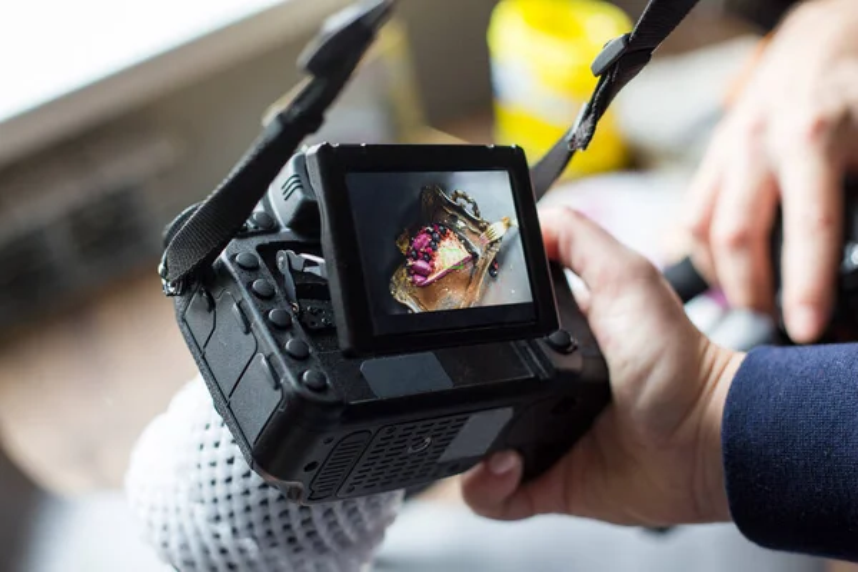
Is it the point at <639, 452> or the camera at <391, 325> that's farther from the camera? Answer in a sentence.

The point at <639, 452> is further.

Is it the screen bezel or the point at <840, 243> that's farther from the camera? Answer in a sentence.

The point at <840, 243> is further.

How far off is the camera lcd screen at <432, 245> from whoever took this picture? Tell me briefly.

Close to 19.9 inches.

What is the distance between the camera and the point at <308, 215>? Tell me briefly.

Close to 20.3 inches.

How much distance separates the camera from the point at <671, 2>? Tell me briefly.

Depth: 19.6 inches.

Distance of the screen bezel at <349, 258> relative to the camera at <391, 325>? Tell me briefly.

1.0 inches or so.

